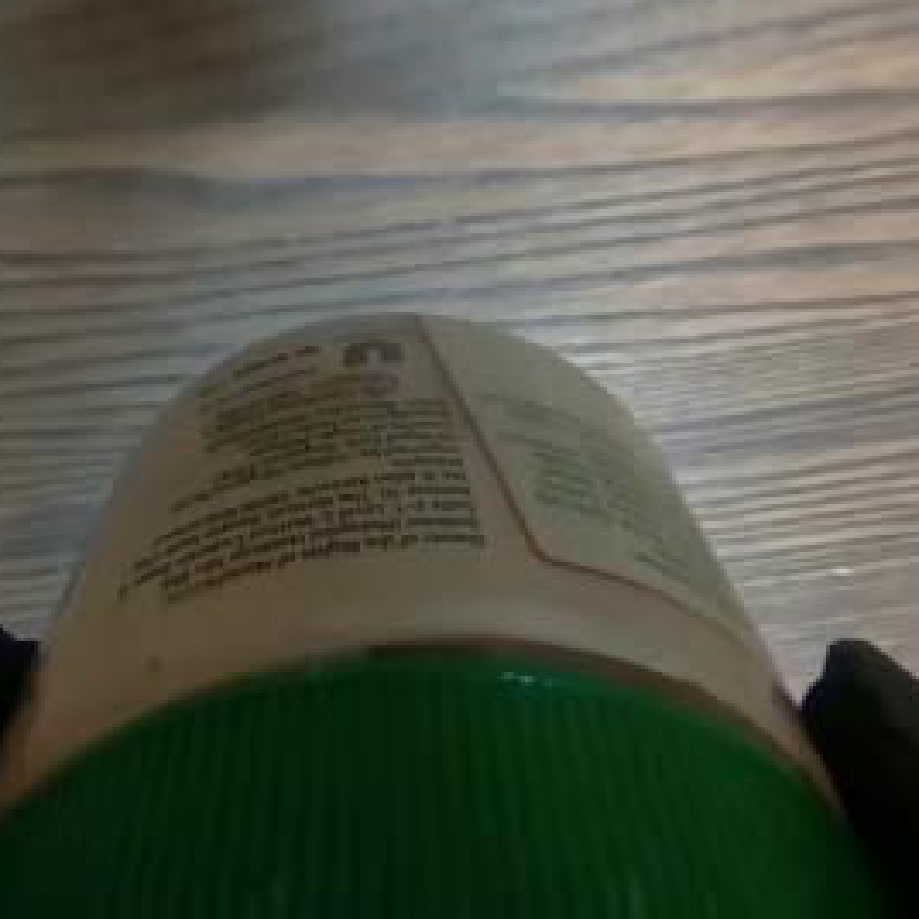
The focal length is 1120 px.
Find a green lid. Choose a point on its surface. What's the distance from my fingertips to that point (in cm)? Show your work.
Where the fingertips would meet: at (409, 700), depth ~ 9.5 cm
Green lid: at (402, 783), depth ~ 6.2 cm
Forward = object depth - fingertip depth = 6.2 - 9.5 = -3.3 cm
Right of the fingertips ~ 0.0 cm
Down from the fingertips ~ -0.7 cm
Distance = sqrt(forward**2 + right**2 + down**2) = sqrt((-3.3)**2 + 0.0**2 + (-0.7)**2) = 3.4 cm
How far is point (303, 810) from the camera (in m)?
0.06
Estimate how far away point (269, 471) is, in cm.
8.8
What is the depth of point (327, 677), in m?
0.07
